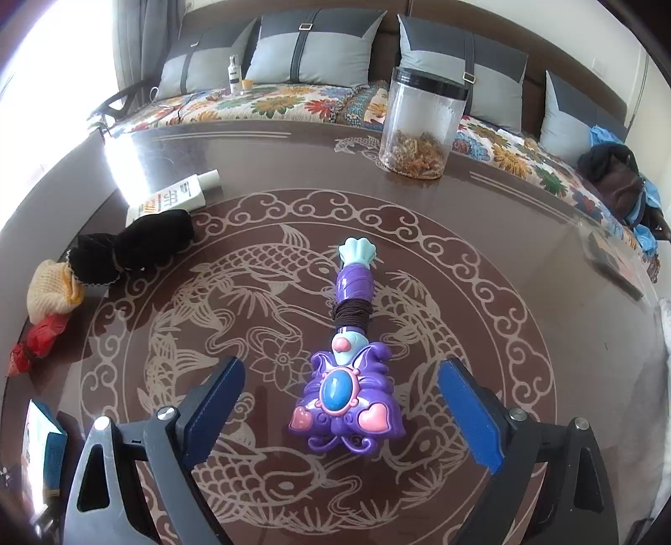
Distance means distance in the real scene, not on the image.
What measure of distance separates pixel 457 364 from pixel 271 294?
0.396 feet

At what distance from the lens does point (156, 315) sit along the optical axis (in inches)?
5.87

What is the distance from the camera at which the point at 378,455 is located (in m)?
0.12

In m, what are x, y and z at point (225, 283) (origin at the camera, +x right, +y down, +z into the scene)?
(-0.080, -0.003, 0.169)

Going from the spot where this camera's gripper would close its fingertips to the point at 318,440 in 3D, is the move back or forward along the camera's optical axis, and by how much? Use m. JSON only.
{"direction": "back", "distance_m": 0.025}

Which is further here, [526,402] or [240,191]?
[240,191]

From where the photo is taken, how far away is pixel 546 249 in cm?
22.2

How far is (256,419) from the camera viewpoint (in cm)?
12.1

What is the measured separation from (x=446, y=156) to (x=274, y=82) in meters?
0.98

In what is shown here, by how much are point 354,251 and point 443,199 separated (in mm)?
149

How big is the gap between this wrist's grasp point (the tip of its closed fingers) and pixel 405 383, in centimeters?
4.2

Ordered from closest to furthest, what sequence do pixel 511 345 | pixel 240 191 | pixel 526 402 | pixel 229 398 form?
pixel 229 398
pixel 526 402
pixel 511 345
pixel 240 191

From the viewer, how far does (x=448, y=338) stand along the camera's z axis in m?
0.16

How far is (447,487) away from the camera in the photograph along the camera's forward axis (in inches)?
4.03

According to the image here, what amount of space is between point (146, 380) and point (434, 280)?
213 millimetres

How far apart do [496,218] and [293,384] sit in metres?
0.26

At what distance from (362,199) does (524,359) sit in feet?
0.64

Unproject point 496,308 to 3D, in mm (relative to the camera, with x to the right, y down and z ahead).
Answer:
(120, 16, 172)

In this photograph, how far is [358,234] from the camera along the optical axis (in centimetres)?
20.3

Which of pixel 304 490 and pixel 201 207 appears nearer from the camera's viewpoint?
pixel 304 490

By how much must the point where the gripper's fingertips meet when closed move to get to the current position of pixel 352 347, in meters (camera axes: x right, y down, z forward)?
(0.005, -0.008, -0.008)

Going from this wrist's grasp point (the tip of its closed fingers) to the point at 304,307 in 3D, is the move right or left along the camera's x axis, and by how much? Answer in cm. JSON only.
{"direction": "left", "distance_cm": 2.4}

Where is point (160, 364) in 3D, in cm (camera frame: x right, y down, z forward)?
(-11.4, 4.9, 13.1)

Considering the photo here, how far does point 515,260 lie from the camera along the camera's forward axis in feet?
0.67

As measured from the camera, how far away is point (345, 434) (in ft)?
0.33

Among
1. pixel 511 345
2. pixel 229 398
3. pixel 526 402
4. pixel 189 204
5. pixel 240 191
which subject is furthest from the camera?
pixel 240 191

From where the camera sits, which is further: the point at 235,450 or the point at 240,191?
the point at 240,191
